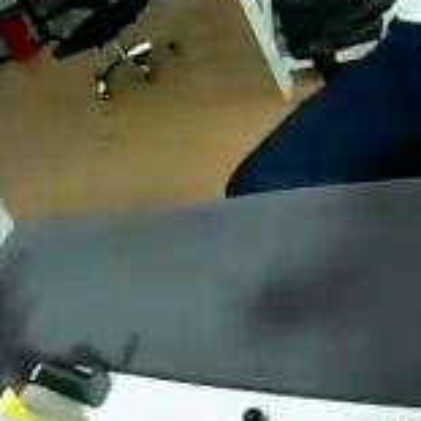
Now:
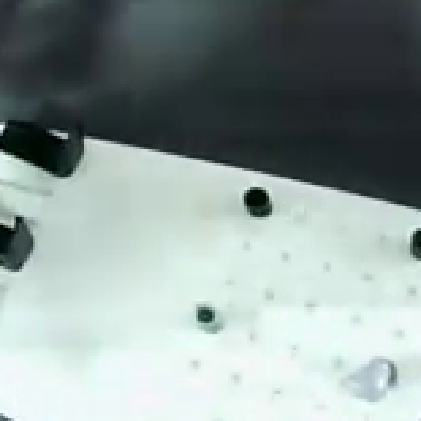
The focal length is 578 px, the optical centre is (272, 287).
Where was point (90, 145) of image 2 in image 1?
[114, 379]
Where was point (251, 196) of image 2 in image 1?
[249, 416]
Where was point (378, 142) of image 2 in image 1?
[363, 348]
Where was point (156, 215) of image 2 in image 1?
out of view
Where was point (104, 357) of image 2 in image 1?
out of view
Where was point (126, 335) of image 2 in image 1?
out of view
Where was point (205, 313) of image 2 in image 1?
out of view
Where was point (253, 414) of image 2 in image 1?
out of view
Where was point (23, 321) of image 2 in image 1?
out of view
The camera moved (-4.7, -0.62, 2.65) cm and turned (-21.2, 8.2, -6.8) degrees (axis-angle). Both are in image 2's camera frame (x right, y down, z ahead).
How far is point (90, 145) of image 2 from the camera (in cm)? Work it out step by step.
Match in image 1: (114, 379)
Lens distortion: too large to triangulate
Depth ≈ 31.3 cm
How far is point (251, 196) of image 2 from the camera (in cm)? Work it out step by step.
Match in image 1: (249, 416)
Lens distortion: small
Without the rotation = (249, 416) rotated by (21.2, -8.2, 6.8) degrees = (163, 191)
Shift in x = 163 - 251 = -88 px
Pixels from centre = 163 - 272 = -109 px
Depth = (focal length × move right - pixels from centre × move ahead) / shift = (578 × (-4.7) - (-109) × 2.65) / (-88) = (-2716.6 - (-288.85)) / (-88) = -2427.75 / (-88) = 27.6 cm
